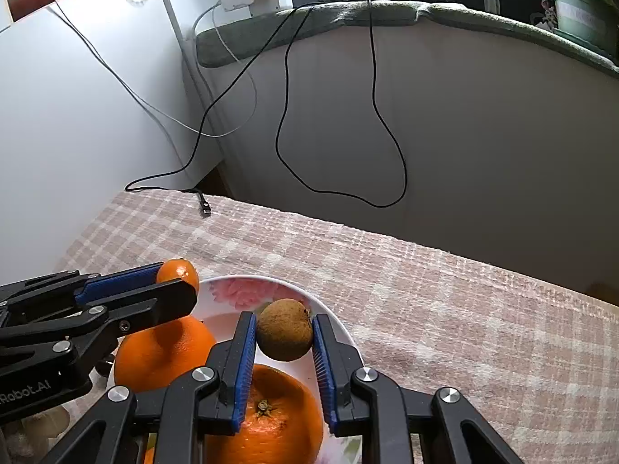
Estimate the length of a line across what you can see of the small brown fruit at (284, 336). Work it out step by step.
Physical size ≈ 2.7 cm
Endpoints: (284, 298), (284, 361)
Apparent size = 361 - 298 = 63 px
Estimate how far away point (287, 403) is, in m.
0.113
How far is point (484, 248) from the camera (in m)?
0.466
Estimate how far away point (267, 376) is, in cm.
12.6
